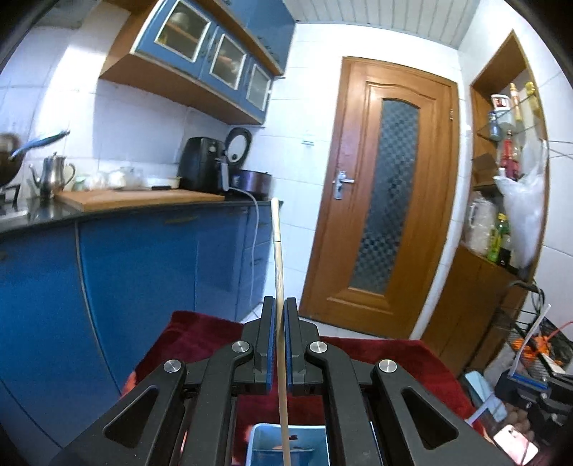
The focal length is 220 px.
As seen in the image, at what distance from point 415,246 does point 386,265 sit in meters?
0.23

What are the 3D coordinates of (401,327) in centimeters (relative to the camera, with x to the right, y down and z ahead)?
(84.5, 57.5, 131.6)

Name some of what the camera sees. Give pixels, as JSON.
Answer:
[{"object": "wooden chopstick", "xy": [276, 251]}, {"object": "light blue utensil box", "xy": [310, 438]}]

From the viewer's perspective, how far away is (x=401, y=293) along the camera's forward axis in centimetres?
129.0

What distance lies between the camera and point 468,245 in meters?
0.89

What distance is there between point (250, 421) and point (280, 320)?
0.721 ft

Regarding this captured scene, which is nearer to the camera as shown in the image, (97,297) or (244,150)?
(97,297)

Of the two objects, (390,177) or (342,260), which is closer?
(390,177)

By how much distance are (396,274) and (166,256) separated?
1.30 meters

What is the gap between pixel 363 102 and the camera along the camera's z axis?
1.14 m

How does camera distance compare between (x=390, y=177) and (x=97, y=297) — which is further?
(x=390, y=177)

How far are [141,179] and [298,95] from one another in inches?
46.01

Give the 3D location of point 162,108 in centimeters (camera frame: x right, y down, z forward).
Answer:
(-64.6, -74.0, 90.5)

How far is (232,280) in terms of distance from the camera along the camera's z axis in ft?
3.74

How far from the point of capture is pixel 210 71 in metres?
0.77

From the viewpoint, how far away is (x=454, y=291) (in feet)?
2.99

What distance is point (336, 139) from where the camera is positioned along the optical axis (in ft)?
4.11

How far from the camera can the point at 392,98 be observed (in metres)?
1.07
